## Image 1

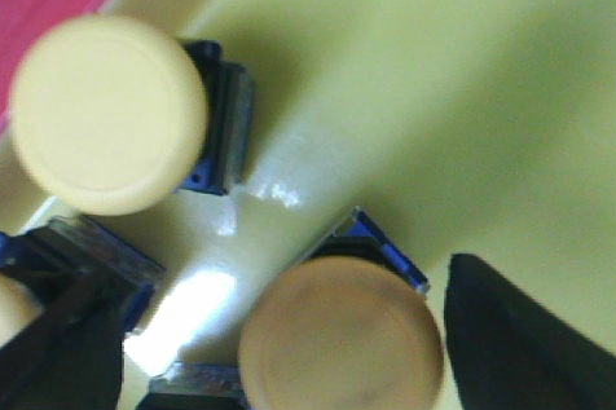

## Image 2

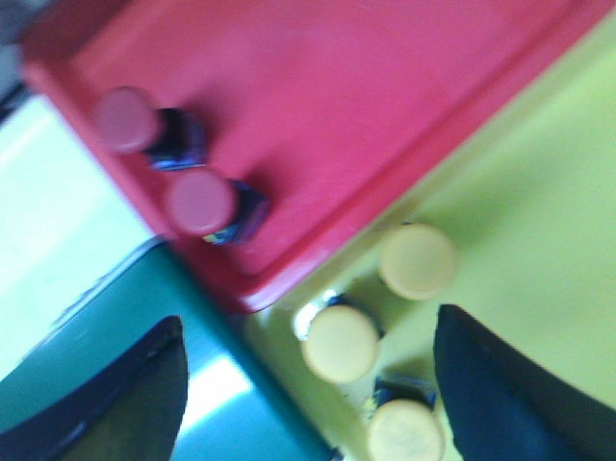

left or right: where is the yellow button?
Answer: Right
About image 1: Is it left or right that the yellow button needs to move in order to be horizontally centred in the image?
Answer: Right
